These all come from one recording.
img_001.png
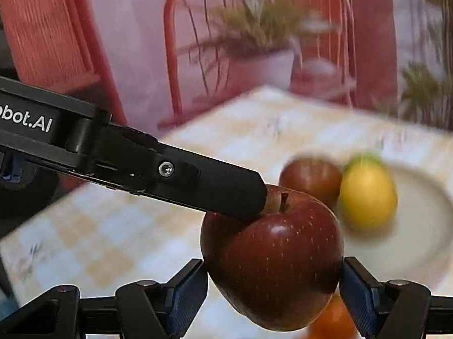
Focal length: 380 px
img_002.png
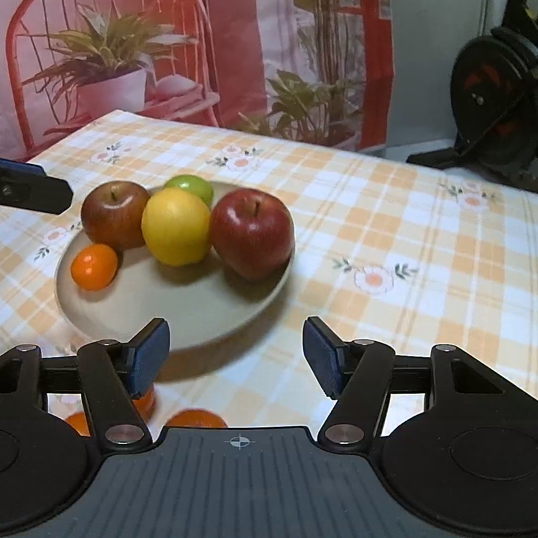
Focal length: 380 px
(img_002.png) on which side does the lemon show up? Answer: left
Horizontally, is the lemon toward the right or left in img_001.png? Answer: right
